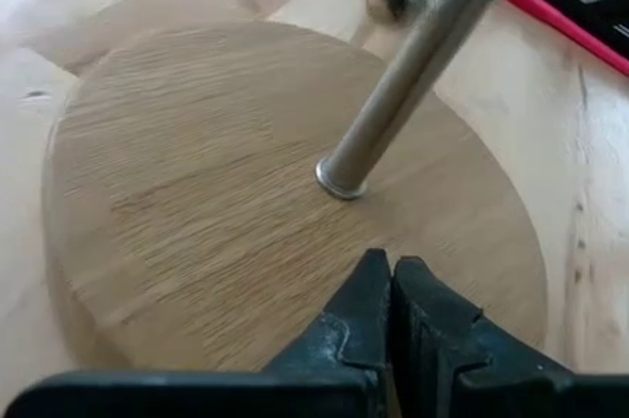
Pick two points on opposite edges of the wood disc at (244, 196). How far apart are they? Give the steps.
Real size: about 12.3 cm
Edge pixels: (45, 214), (503, 174)
Size in the image = sqrt((503 - 45)^2 + (214 - 174)^2) = 460 px
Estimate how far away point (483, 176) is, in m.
0.15
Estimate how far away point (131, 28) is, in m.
0.13
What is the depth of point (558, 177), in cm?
16.4
